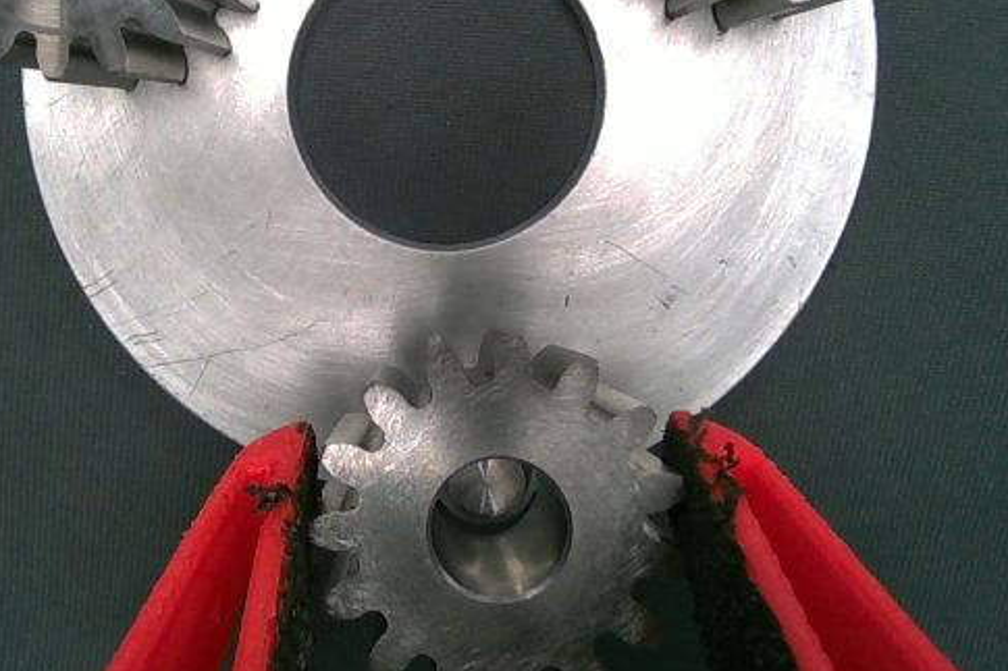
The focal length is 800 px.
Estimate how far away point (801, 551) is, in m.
0.075
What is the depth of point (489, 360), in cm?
8.8
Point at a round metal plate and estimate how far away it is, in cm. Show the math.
Location: (693, 239)
Edges: (25, 93), (873, 93)
Size in pixels = 873 - 25 = 848 px
Real size ≈ 13.7 cm
Distance from the camera = focal length · real size / size in pixels = 800 · 13.7 / 848 = 12.9 cm
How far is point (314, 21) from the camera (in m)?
0.130
